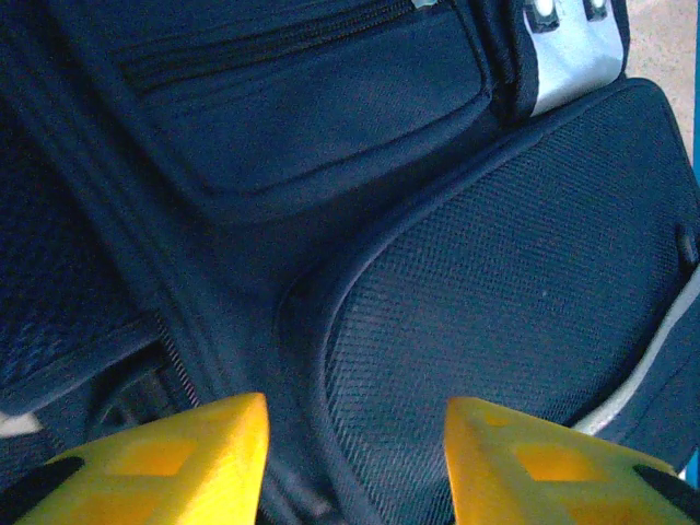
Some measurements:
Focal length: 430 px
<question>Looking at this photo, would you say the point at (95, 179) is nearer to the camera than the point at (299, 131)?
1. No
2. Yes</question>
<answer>2.</answer>
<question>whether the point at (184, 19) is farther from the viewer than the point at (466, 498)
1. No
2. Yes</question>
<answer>2.</answer>
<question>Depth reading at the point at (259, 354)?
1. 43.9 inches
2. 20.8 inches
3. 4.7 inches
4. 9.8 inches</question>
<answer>3.</answer>
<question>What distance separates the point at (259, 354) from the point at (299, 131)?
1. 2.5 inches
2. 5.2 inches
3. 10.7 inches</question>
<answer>1.</answer>
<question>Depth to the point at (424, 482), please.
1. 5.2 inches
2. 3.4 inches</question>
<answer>1.</answer>
